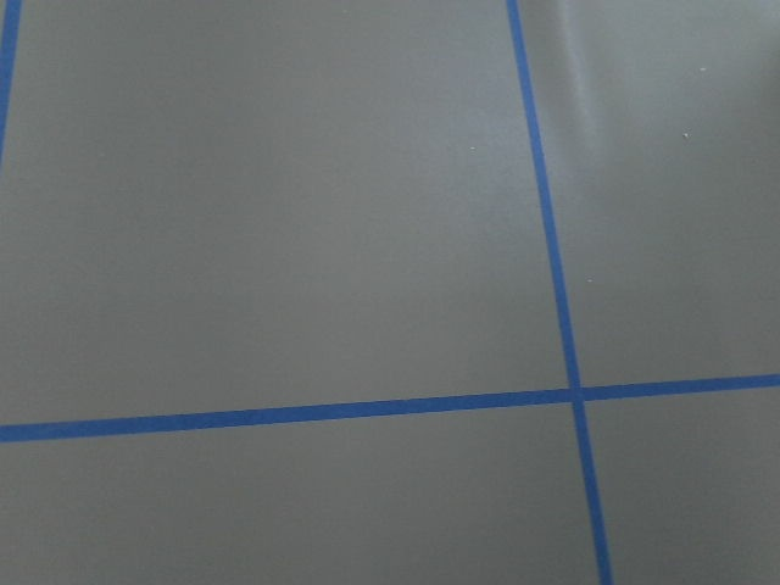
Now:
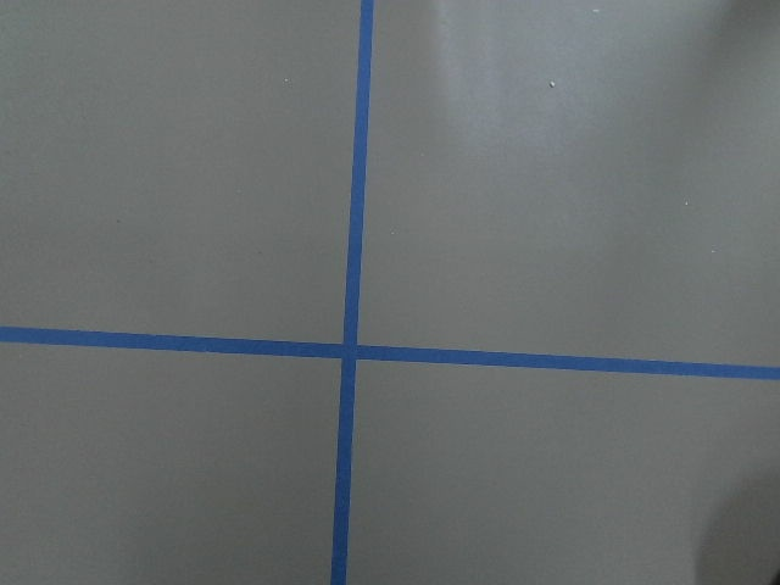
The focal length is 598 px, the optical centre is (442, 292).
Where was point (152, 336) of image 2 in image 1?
[404, 404]
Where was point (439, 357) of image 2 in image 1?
[650, 391]
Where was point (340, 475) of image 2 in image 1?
[593, 514]
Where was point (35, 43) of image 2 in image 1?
[242, 130]
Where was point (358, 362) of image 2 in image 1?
[586, 404]
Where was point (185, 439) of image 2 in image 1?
[453, 500]
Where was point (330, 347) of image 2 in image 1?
[559, 393]
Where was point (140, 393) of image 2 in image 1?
[403, 460]
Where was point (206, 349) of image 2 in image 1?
[454, 409]
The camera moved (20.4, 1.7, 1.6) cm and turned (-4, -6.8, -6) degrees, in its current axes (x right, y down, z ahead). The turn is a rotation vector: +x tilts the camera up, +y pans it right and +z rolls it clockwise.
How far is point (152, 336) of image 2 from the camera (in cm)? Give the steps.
In image 1: (404, 404)
Lens distortion: small
With the camera's turn undone = (404, 404) rotated by (4, 6.8, 6) degrees = (466, 360)
Parallax in x = 466 - 152 = 314 px
Pixels from centre = 466 - 442 = 24 px
Depth = (focal length * move right - pixels from centre * move ahead) / parallax = (598 * 20.4 - 24 * 1.6) / 314 = (12199.2 - 38.4) / 314 = 12160.8 / 314 = 38.7 cm
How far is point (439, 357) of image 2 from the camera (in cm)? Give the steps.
In image 1: (650, 391)
Lens distortion: small
With the camera's turn undone = (650, 391) rotated by (4, 6.8, 6) degrees = (721, 378)
Parallax in x = 721 - 439 = 282 px
Pixels from centre = 721 - 442 = 279 px
Depth = (focal length * move right - pixels from centre * move ahead) / parallax = (598 * 20.4 - 279 * 1.6) / 282 = (12199.2 - 446.4) / 282 = 11752.8 / 282 = 41.7 cm
